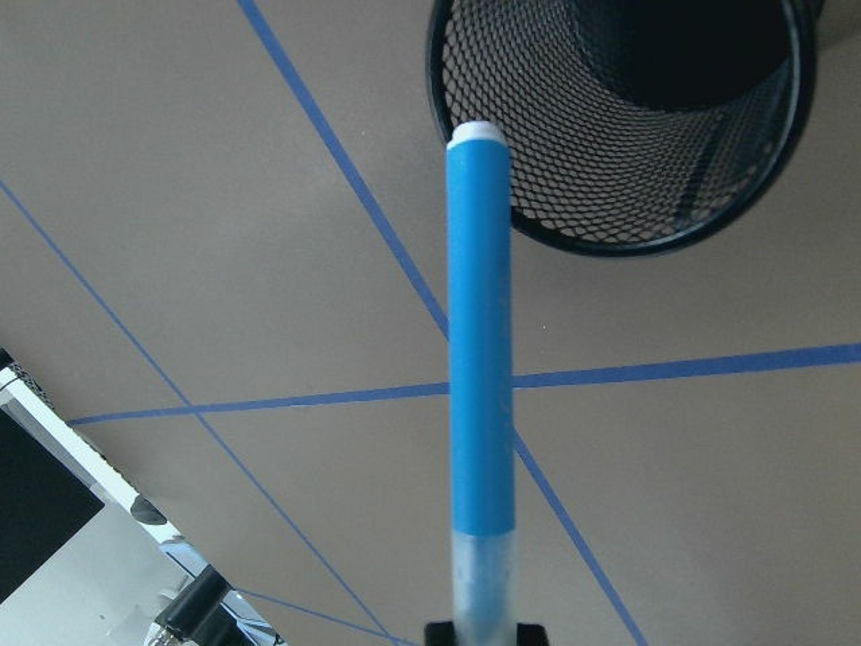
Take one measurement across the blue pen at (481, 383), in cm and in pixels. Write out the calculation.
Real span ≈ 1.4 cm
Endpoints: (450, 384), (512, 383)
Apparent span = sqrt((512 - 450)^2 + (384 - 383)^2) = 62 px
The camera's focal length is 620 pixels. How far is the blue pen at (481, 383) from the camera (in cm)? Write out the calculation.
Distance = focal length * real span / apparent span = 620 * 1.4 / 62 = 14.0 cm
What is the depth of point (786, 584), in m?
0.367
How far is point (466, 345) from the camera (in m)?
0.143
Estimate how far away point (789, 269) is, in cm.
25.3
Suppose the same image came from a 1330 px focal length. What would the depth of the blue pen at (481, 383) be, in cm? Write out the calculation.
Distance = focal length * real span / apparent span = 1330 * 1.4 / 62 = 30.0 cm
